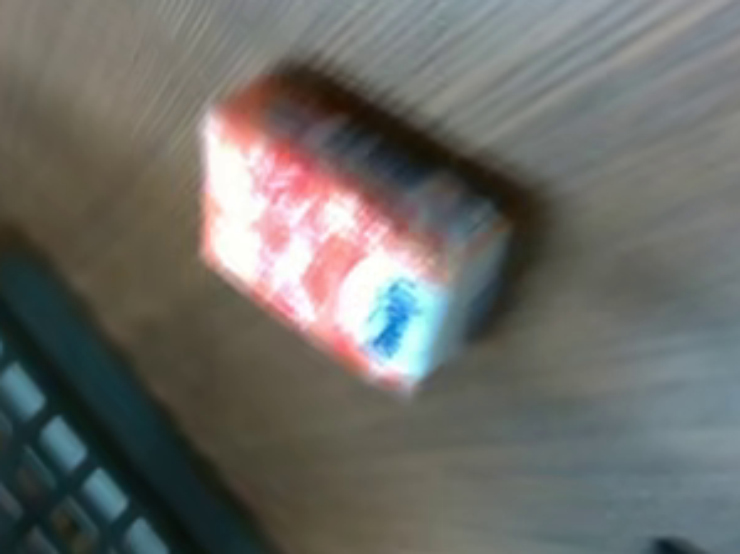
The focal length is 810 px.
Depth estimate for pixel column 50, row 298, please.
16.8in
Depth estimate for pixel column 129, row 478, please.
16.6in
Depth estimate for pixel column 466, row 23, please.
6.2in
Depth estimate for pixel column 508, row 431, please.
9.1in
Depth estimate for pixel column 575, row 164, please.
6.4in
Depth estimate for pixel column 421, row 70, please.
6.8in
